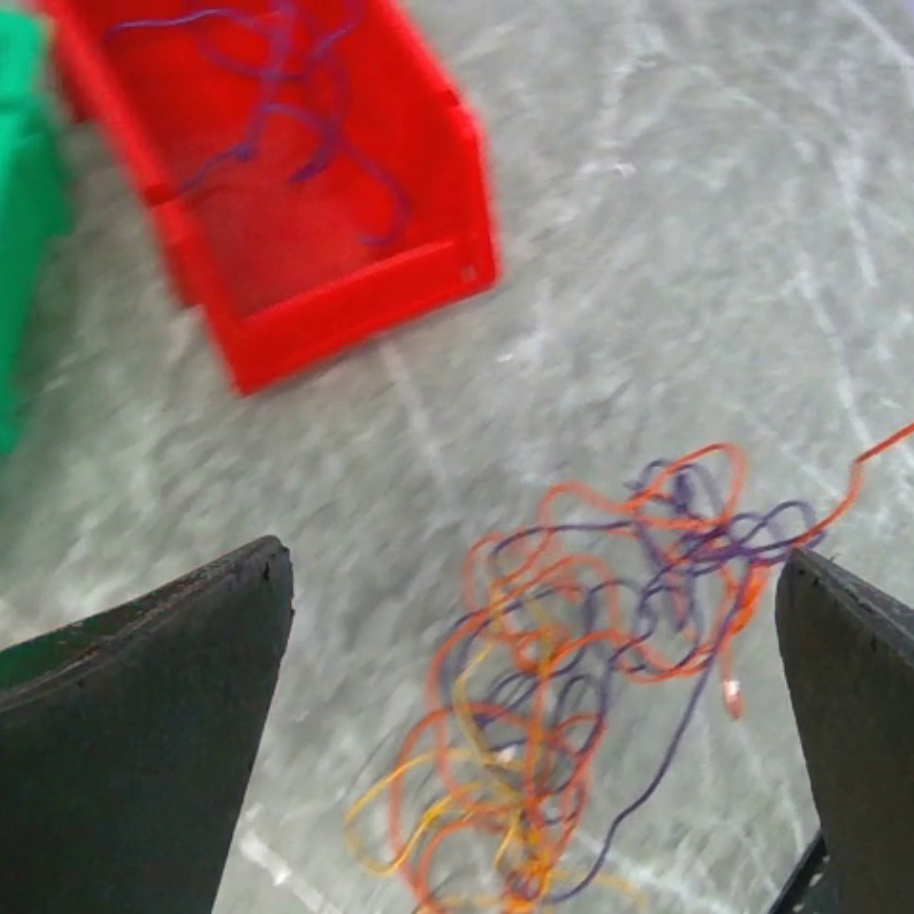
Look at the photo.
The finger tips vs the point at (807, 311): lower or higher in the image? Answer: lower
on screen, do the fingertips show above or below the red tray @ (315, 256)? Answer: below
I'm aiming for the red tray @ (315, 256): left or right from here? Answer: left
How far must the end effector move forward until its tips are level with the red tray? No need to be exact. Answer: 21 centimeters
